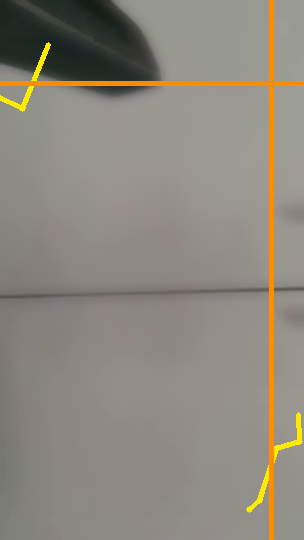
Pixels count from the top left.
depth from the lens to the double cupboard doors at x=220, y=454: 54.1 cm.
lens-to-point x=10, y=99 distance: 69.6 cm.
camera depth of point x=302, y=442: 50.1 cm.
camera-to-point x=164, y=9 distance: 58.5 cm.
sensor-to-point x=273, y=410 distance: 51.6 cm.
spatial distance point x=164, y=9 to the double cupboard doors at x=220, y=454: 38.8 cm.
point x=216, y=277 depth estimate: 54.8 cm.
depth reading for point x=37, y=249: 66.7 cm.
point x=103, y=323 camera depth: 61.6 cm.
